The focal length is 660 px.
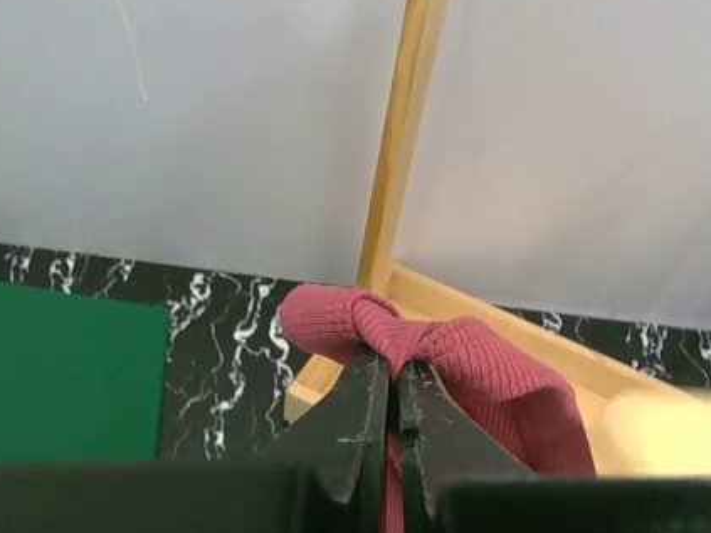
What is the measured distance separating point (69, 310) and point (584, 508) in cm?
76.3

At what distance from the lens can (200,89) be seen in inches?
26.31

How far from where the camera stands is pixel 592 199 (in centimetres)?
73.6

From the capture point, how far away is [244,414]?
694 mm

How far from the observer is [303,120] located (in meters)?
0.69

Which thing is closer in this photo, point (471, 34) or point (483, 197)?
point (471, 34)

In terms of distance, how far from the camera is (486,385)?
13.2 cm

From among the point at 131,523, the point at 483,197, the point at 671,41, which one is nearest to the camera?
the point at 131,523

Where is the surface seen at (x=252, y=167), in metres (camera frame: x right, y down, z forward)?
(-0.111, -0.108, 0.730)

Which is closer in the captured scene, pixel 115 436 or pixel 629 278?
pixel 115 436

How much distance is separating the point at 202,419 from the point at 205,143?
289 millimetres

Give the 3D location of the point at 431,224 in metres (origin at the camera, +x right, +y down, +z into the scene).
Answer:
(0.090, -0.050, 0.774)

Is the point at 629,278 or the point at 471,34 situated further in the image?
the point at 629,278

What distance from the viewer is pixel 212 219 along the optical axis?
786 millimetres

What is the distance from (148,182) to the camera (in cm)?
75.3

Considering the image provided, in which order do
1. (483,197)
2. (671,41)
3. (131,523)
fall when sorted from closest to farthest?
(131,523)
(671,41)
(483,197)

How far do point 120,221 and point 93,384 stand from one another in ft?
0.70

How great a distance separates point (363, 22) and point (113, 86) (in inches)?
10.20

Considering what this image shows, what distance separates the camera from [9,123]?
70.8cm

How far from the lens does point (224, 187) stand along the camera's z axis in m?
0.75

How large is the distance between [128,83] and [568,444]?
0.63 m

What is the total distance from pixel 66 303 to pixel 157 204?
147mm

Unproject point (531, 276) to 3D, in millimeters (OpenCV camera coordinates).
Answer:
(226, 13, 825)
